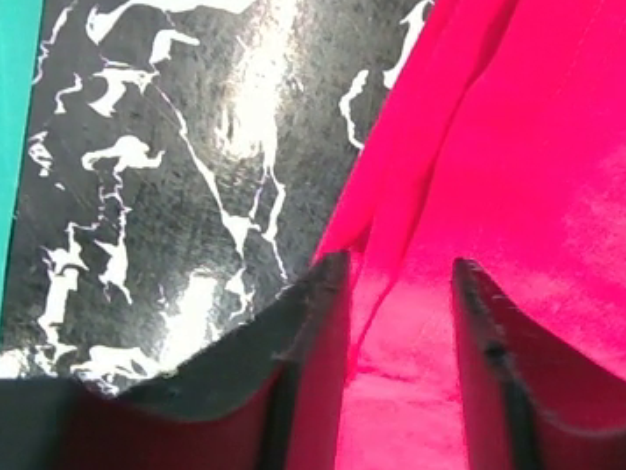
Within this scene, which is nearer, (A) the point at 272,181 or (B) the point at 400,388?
(A) the point at 272,181

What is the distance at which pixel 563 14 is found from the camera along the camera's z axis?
137mm

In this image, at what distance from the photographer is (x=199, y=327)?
21.8 cm

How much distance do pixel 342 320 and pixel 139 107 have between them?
0.297 feet

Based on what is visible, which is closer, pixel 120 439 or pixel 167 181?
pixel 120 439

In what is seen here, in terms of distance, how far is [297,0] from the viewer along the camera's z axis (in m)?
0.155

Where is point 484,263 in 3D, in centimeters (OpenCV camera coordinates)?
(4.6, 0.8, 17.9)

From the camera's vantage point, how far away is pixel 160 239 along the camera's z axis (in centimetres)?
20.2

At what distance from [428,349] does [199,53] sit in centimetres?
10.4

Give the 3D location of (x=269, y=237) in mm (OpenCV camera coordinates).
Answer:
(-12, 1, 193)

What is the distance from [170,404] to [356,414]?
15.3 centimetres

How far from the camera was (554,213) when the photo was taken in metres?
0.166

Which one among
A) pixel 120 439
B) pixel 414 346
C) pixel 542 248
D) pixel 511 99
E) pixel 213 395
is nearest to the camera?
pixel 120 439

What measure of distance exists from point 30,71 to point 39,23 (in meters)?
0.013

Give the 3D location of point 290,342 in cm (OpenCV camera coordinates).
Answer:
(-0.3, 1.5, 9.7)

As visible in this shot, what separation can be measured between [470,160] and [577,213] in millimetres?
31

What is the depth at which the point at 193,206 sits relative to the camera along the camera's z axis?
193 mm

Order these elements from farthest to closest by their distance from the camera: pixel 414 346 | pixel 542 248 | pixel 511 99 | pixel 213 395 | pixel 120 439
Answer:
pixel 414 346, pixel 542 248, pixel 511 99, pixel 213 395, pixel 120 439

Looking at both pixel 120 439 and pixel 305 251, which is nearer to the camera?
pixel 120 439

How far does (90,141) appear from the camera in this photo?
0.189m

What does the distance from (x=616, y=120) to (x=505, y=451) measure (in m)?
0.106

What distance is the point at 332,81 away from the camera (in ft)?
0.537

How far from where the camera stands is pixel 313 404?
8.9 cm
